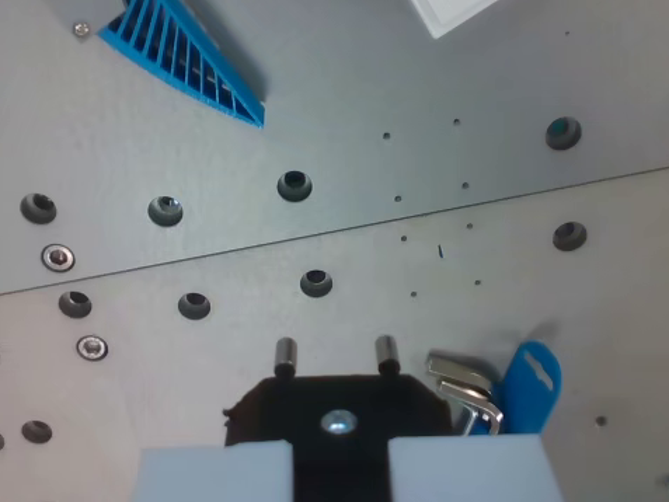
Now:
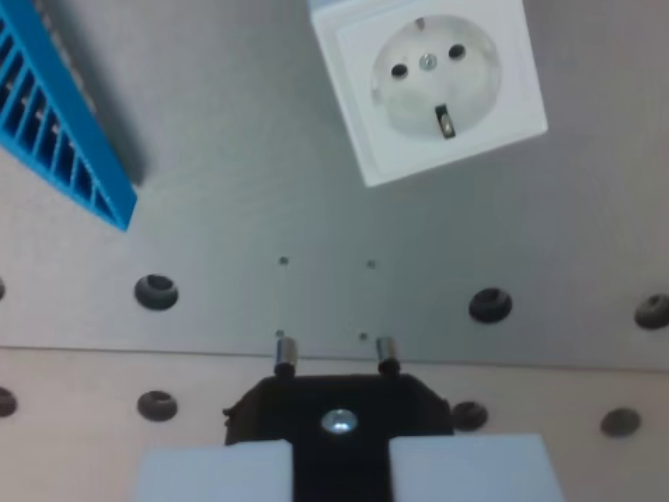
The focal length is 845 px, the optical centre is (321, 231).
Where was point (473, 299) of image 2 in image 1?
[546, 132]
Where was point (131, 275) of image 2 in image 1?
[272, 176]
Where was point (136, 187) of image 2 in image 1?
[263, 102]
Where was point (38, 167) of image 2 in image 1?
[192, 93]
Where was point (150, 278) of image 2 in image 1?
[287, 175]
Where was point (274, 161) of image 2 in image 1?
[360, 54]
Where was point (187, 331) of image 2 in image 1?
[324, 214]
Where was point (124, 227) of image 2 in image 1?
[261, 124]
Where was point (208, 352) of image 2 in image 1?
[344, 228]
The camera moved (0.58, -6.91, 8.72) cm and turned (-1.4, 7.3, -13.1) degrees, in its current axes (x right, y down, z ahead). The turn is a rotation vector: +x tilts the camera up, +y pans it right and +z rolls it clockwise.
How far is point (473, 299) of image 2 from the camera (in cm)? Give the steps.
Same point in image 1: (546, 132)
Lens distortion: small
Corrected for the turn = (546, 132) rotated by (1.4, -7.3, 13.1) degrees = (454, 154)
Parallax in y = 154 - 299 = -145 px
Pixels from centre = 154 - 231 = -77 px
Depth = (focal length * move down - pixels from centre * move ahead) / parallax = (845 * (-6.91) - (-77) * 8.72) / (-145) = (-5838.95 - (-671.44)) / (-145) = -5167.51 / (-145) = 35.6 cm
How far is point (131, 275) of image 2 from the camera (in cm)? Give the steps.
Same point in image 1: (272, 176)
Lens distortion: small
Corrected for the turn = (272, 176) rotated by (1.4, -7.3, 13.1) degrees = (180, 132)
Parallax in y = 132 - 275 = -143 px
Pixels from centre = 132 - 231 = -99 px
Depth = (focal length * move down - pixels from centre * move ahead) / parallax = (845 * (-6.91) - (-99) * 8.72) / (-143) = (-5838.95 - (-863.28)) / (-143) = -4975.67 / (-143) = 34.8 cm
